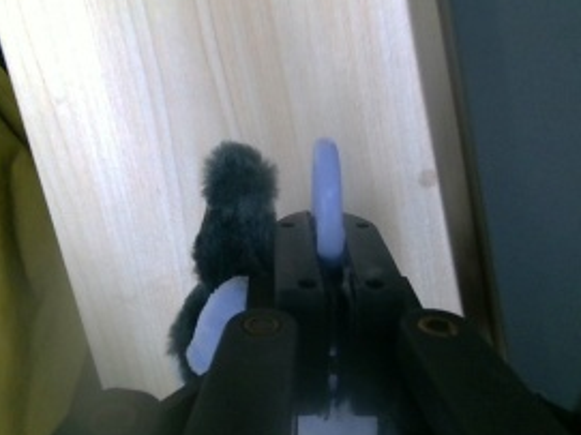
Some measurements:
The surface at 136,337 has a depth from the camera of 199 millimeters.
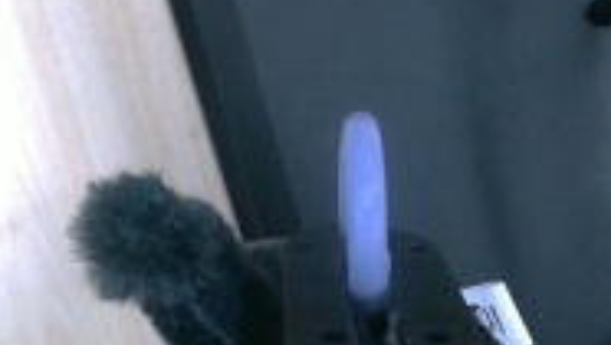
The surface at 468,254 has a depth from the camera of 271 millimeters.
